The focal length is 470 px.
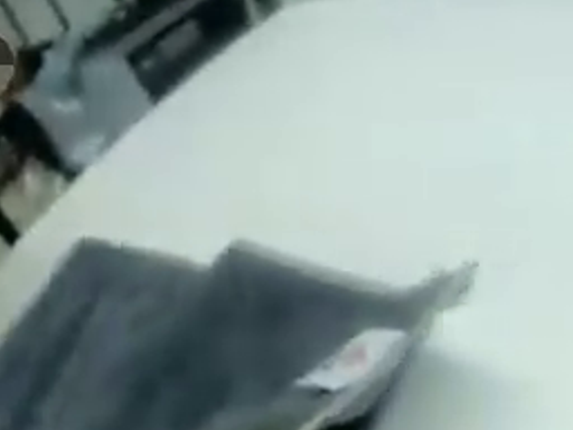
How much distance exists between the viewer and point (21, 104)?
2.315 metres

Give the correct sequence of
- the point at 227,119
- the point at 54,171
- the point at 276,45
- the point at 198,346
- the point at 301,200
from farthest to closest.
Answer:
the point at 54,171, the point at 276,45, the point at 227,119, the point at 301,200, the point at 198,346

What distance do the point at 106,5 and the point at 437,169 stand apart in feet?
14.128

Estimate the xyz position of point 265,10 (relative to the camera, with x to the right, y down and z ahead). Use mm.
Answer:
(-114, -1243, 2687)

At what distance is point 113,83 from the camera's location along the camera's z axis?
2068 mm

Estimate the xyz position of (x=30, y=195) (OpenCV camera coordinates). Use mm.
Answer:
(-1604, -143, 2678)

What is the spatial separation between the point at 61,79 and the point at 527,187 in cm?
229.5

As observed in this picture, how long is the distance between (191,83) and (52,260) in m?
0.436

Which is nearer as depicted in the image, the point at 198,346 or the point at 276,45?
the point at 198,346

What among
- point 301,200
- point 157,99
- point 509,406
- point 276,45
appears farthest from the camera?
point 157,99

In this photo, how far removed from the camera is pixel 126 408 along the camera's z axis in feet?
0.944

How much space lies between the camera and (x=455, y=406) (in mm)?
216

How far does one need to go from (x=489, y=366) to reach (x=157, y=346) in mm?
225

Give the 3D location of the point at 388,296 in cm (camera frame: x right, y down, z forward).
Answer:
(6.4, 5.0, 28.7)

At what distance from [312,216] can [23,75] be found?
251.8 centimetres

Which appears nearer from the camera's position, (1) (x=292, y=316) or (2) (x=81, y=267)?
(1) (x=292, y=316)

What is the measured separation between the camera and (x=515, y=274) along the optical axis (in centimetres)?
26.4

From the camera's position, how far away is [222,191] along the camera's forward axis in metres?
0.467

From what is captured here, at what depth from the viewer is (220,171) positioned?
50.6 centimetres

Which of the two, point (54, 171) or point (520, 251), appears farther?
point (54, 171)

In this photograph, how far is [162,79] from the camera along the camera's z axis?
2188 millimetres

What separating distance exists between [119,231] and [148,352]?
7.91 inches

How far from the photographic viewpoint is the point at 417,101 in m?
0.467
